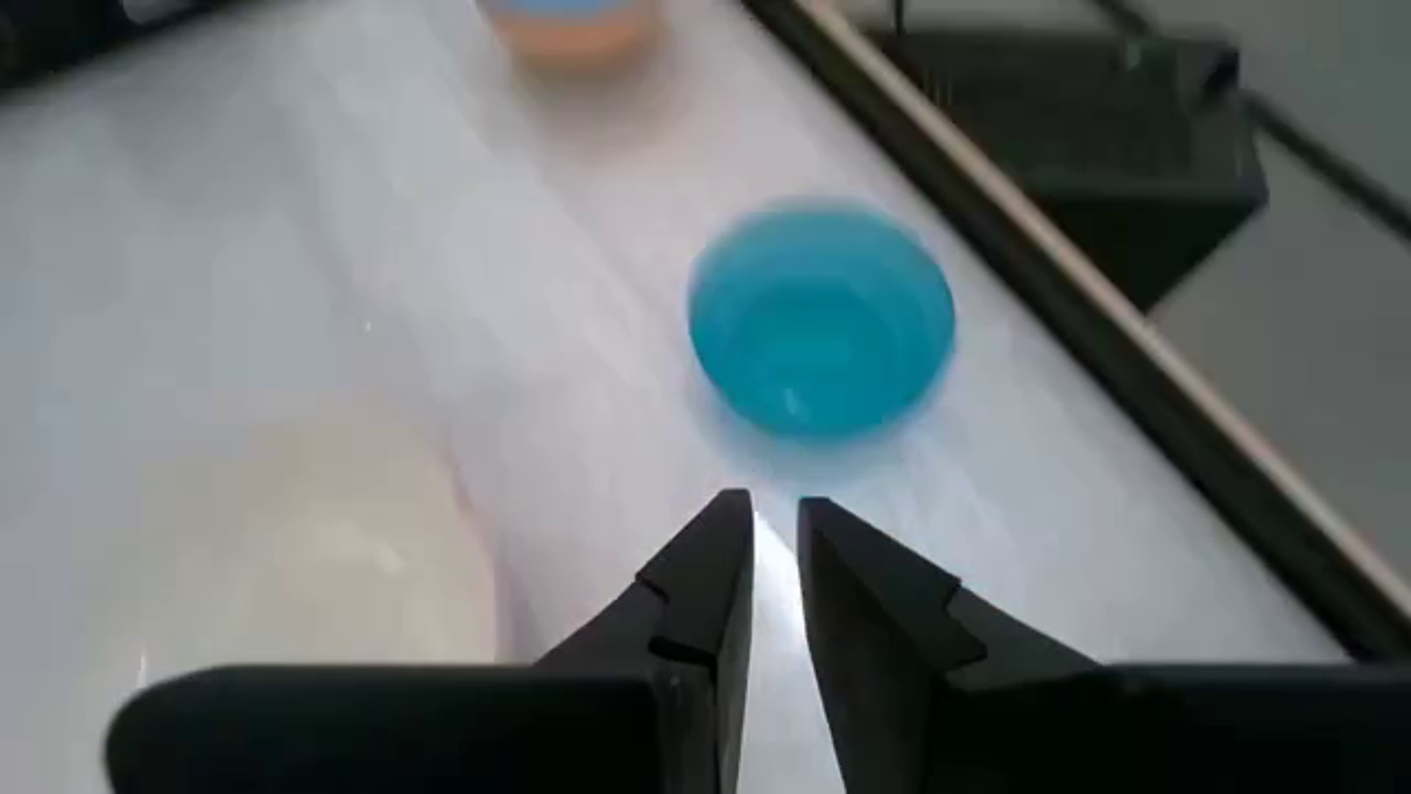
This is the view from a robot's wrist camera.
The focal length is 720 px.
### will need to grip the turquoise bowl, how wide is it
Reply in plain English.
That'd be about 12.1 centimetres.

